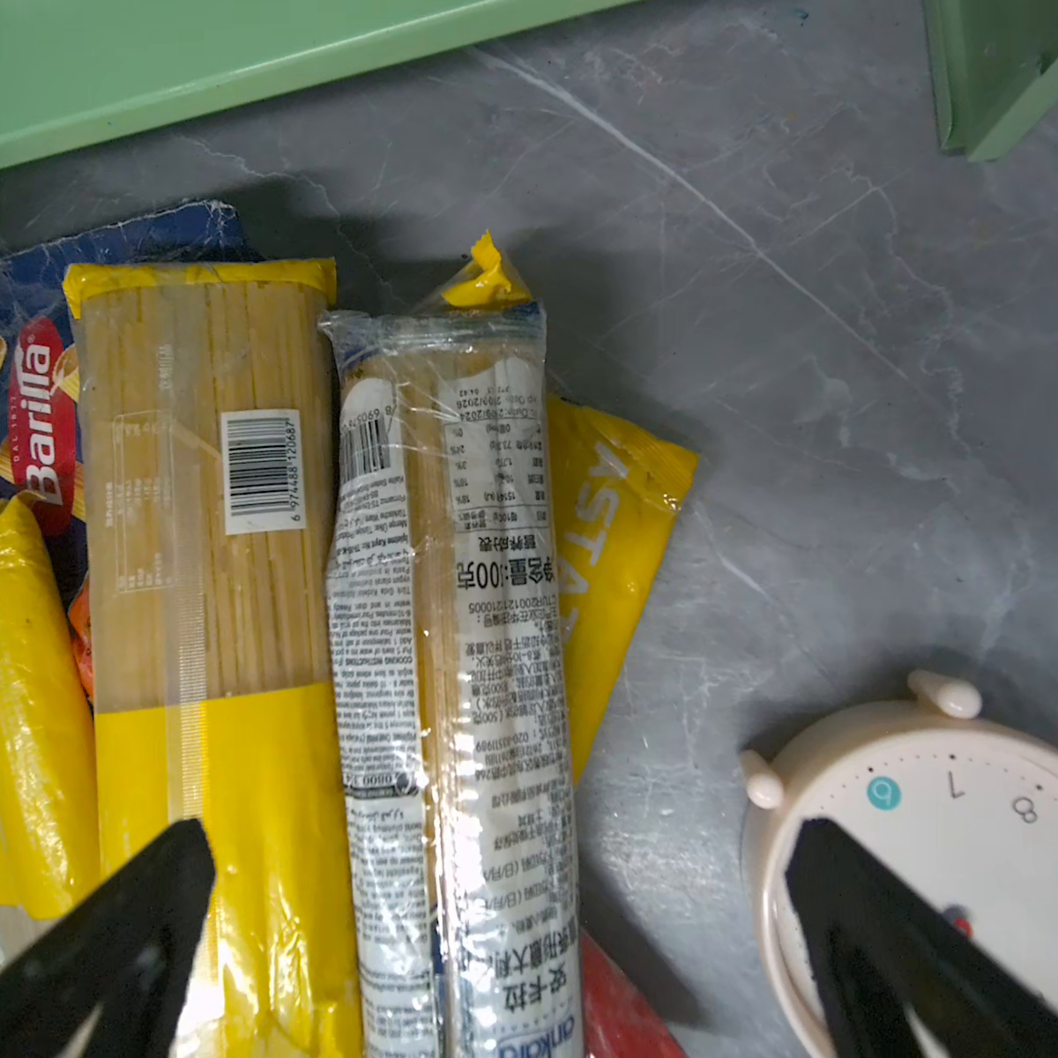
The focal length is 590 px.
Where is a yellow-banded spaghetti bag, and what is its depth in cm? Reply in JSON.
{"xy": [208, 406], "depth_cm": 19.4}
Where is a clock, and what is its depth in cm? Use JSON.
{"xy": [984, 817], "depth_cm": 19.3}
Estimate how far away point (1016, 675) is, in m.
0.218
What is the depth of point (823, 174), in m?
0.245
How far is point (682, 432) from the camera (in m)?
0.250
